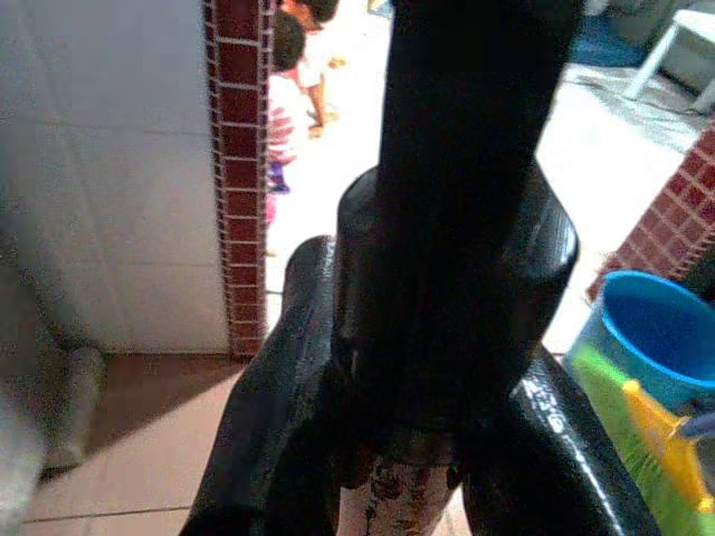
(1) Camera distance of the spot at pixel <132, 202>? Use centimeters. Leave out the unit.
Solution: 61.8
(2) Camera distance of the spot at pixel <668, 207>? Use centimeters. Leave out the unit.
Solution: 94.8
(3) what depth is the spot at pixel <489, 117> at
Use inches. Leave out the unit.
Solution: 2.0
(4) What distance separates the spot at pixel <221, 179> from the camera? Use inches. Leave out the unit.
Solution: 23.7
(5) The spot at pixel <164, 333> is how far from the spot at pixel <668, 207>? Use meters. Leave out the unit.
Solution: 1.035
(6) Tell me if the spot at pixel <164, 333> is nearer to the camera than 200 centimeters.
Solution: Yes.
